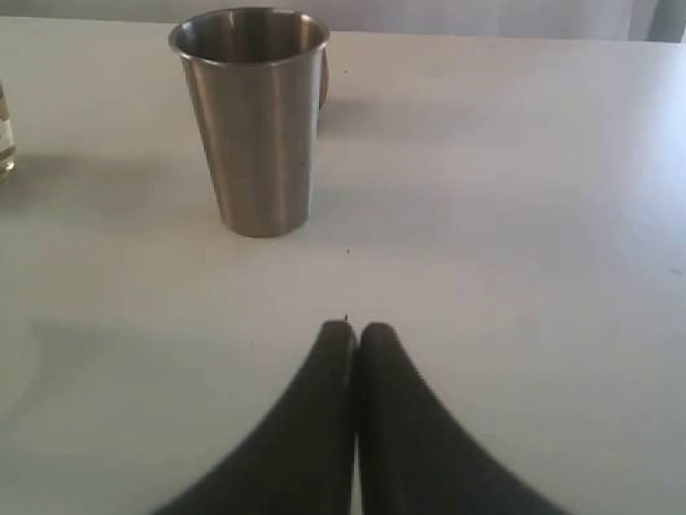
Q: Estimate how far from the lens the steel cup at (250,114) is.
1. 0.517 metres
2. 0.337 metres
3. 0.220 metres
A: 2
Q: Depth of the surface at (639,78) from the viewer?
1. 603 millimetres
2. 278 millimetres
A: 1
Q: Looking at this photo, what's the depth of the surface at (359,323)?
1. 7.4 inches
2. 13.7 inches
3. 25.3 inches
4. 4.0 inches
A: 2
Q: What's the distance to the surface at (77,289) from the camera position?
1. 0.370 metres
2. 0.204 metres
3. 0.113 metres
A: 1
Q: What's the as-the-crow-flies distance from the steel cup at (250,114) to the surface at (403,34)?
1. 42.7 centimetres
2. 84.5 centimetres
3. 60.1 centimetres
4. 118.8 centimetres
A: 1
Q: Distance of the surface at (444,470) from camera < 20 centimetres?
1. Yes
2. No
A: 1
